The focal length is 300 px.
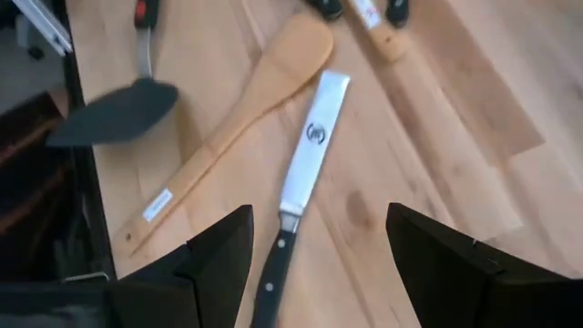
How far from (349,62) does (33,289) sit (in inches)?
11.07

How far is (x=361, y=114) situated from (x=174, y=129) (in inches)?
7.75

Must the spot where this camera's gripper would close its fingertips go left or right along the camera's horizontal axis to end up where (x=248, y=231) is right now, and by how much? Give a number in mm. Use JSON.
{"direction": "left", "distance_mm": 26}

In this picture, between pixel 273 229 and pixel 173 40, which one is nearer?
pixel 273 229

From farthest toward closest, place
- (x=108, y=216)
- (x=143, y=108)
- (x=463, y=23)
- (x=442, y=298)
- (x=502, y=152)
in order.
(x=108, y=216), (x=143, y=108), (x=463, y=23), (x=502, y=152), (x=442, y=298)

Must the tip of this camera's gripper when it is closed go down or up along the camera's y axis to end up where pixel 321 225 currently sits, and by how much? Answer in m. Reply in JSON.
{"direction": "down", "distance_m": 0.035}

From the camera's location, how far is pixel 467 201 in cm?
23.1

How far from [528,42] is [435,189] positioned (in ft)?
0.476

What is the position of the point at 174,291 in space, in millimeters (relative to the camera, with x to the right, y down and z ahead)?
(-21, 22, 50)

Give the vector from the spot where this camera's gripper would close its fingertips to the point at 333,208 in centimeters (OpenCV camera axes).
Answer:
(2.1, 2.0, 14.7)

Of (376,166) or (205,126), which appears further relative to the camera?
(205,126)

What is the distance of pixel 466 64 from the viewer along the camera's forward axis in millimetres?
252

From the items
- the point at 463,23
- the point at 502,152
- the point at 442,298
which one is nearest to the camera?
the point at 442,298

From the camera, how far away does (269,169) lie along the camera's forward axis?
0.916 feet

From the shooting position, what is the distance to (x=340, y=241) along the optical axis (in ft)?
0.818

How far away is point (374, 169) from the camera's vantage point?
10.00 inches

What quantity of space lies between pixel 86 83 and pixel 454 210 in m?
0.437

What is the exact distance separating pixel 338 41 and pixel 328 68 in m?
0.030

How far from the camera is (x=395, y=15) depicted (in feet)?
0.868

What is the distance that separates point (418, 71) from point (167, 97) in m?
0.246

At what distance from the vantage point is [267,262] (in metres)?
0.248

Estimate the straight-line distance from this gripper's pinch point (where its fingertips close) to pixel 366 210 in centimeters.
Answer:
14.9

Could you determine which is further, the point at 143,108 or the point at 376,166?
the point at 143,108

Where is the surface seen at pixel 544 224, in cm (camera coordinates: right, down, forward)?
(18.1, 4.5, 21.4)

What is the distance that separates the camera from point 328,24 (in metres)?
0.294

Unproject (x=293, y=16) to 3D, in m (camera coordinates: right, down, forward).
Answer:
(-0.004, -0.153, 0.306)

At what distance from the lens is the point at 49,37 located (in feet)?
1.252
